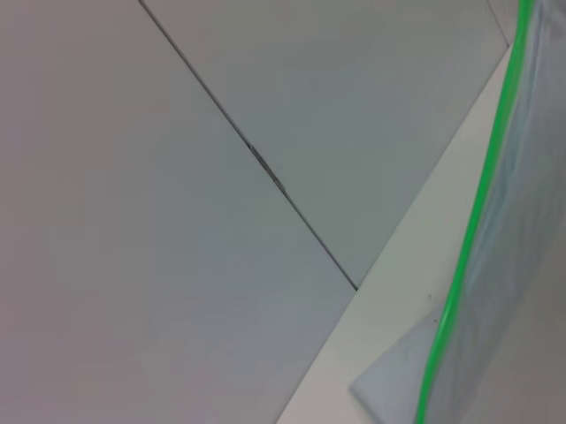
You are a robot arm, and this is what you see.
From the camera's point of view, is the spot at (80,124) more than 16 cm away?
Yes.
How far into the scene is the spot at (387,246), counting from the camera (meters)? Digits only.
0.524
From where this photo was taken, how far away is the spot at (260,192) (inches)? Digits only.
16.4
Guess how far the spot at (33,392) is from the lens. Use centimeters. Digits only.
31.9
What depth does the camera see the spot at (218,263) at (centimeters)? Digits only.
39.8
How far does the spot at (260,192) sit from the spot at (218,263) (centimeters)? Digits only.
6.5
